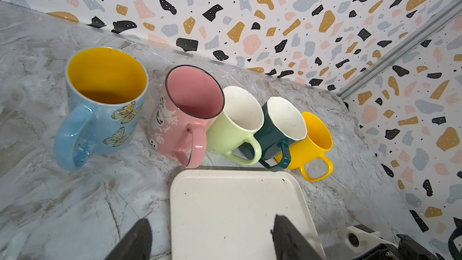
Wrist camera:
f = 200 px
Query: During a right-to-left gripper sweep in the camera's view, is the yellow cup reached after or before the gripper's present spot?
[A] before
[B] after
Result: A
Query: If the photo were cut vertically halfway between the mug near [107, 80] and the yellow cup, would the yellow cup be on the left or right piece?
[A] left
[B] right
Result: B
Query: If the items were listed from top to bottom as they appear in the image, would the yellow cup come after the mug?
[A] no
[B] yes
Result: B
